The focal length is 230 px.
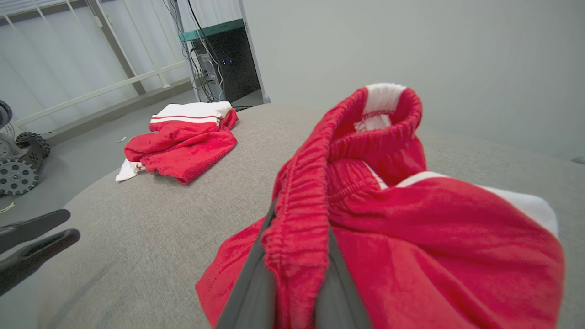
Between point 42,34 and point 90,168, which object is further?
point 42,34

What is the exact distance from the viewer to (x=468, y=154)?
25.5 centimetres

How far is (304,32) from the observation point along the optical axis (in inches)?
25.91

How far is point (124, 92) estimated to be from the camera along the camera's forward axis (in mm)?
1698

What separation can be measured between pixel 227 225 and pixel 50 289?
0.18 m

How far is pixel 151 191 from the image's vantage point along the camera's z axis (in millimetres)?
287

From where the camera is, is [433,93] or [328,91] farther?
[328,91]

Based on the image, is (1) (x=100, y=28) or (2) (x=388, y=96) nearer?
(2) (x=388, y=96)

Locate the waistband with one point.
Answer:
(301, 206)

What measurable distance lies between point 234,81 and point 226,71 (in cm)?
9.0

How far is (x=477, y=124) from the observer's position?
46.2cm

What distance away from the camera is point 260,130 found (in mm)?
380

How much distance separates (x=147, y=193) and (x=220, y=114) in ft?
0.56

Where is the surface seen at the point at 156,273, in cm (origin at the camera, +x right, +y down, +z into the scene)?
(-11.2, 9.2, 18.5)

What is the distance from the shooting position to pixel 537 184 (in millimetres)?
199

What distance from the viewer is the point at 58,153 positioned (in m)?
1.33

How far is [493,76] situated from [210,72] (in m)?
1.31

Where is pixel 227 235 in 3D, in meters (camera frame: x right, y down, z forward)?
(-0.057, 0.064, 0.202)
